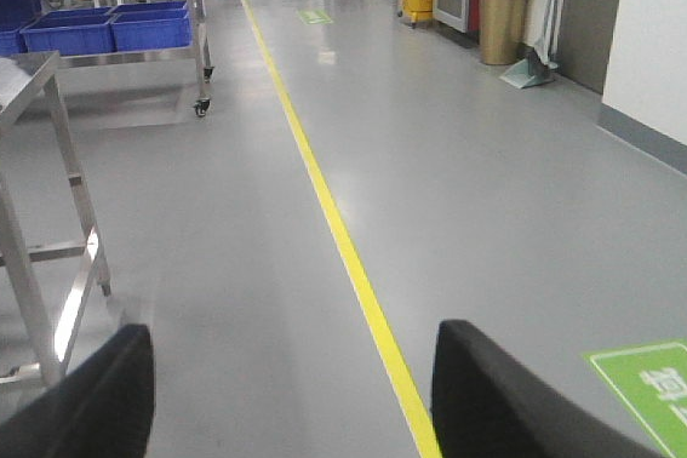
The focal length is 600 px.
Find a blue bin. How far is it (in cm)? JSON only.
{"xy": [73, 35], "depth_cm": 325.3}
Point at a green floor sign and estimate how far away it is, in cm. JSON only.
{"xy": [654, 378], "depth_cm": 148.2}
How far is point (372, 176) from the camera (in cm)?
261.1
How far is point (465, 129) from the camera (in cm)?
304.2
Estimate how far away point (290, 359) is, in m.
1.613
